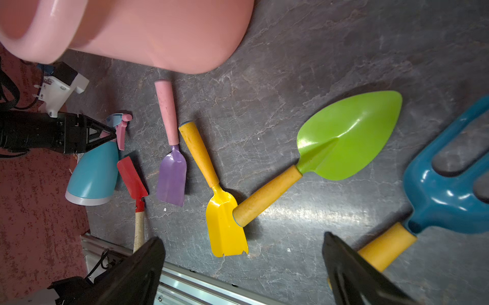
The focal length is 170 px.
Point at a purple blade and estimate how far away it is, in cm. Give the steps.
Location: (170, 189)
Edges: (169, 203), (174, 145)
Size in pixels = √((174 - 169)² + (203 - 145)²) = 58 px
Physical size ≈ 10.1 cm
Distance = focal length · physical size / size in pixels = 170 · 10.1 / 58 = 29.6 cm
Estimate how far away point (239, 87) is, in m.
0.242
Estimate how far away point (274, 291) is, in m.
0.255
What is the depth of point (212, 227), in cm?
27.9
